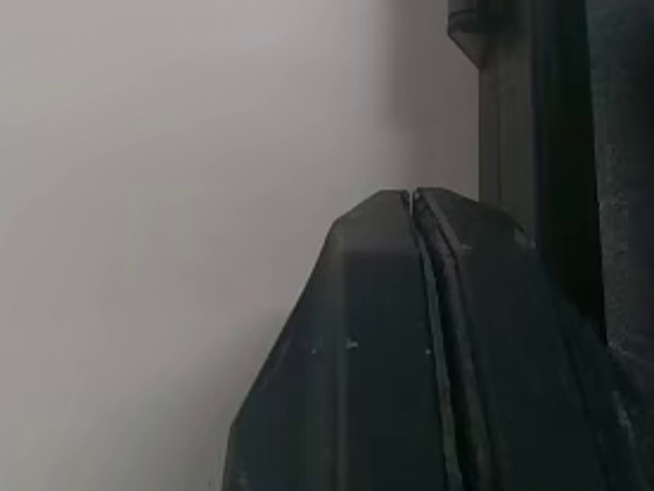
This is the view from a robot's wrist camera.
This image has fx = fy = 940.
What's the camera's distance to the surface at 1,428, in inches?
3.9

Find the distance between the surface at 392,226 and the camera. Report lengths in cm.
7.9

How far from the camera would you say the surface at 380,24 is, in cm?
11.8

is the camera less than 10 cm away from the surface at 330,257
yep

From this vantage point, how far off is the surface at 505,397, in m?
0.064

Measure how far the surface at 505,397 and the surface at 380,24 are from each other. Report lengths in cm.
6.6

